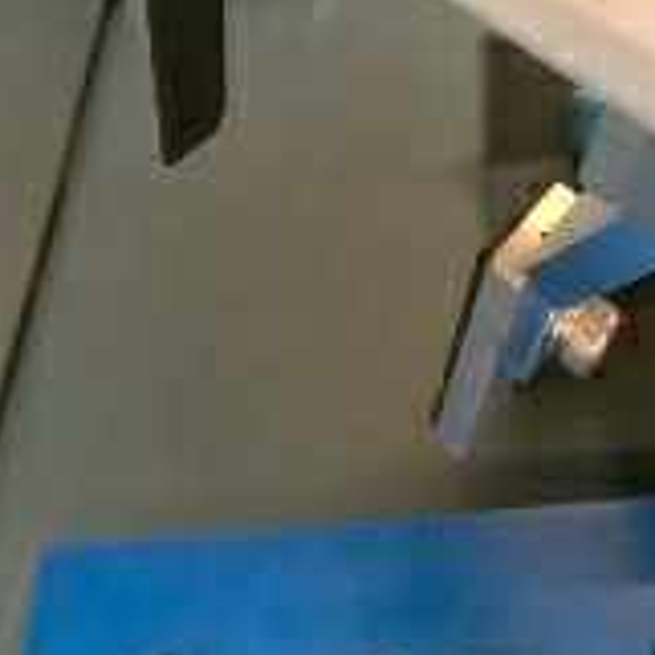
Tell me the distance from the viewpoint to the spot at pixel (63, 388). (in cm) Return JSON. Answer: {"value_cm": 26.5}
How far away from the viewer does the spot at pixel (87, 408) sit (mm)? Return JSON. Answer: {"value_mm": 258}
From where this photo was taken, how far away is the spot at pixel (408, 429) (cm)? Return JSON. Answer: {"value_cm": 23.3}
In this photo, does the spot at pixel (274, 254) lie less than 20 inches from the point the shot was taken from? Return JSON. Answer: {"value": true}
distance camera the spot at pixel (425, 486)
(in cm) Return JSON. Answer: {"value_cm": 22.3}
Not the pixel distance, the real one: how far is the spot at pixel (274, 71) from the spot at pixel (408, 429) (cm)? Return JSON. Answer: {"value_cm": 17.3}
